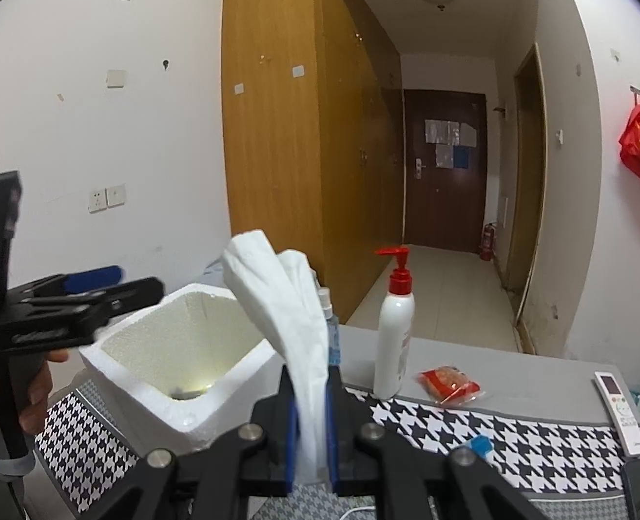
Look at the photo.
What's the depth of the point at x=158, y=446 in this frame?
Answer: 0.175 meters
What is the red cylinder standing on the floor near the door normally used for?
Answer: It is normally used to put out fires.
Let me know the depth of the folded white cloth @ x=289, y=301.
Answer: 0.119 meters
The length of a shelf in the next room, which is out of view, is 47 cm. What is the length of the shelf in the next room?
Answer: 47 cm
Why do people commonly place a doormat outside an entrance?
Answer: People place a doormat there so that dirt can be wiped from shoes before entering.
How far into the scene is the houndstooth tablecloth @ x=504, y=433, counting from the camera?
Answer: 0.276 meters
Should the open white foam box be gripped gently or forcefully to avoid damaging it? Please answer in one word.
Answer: Gently
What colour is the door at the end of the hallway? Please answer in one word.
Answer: Brown
